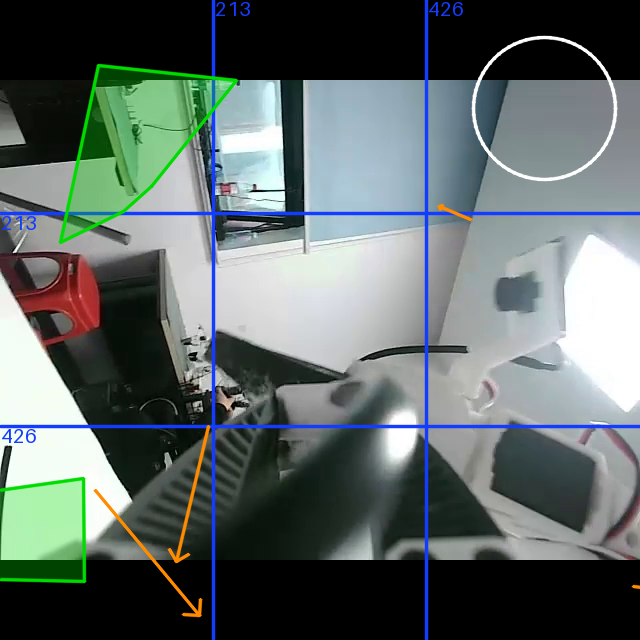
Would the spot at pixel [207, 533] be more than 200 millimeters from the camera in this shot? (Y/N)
N

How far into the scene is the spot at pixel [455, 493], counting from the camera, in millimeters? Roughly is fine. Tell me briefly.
Approximately 90 millimeters.

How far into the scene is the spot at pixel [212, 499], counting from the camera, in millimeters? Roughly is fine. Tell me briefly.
88 millimeters, roughly.

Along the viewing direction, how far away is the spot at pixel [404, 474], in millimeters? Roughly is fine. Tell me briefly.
96 millimeters, roughly.

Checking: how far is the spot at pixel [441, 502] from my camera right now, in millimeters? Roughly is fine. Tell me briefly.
It's about 88 millimeters away.

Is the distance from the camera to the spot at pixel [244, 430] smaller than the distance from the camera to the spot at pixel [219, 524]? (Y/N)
N

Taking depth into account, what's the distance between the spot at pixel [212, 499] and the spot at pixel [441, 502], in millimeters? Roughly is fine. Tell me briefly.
About 44 millimeters, straight-line.

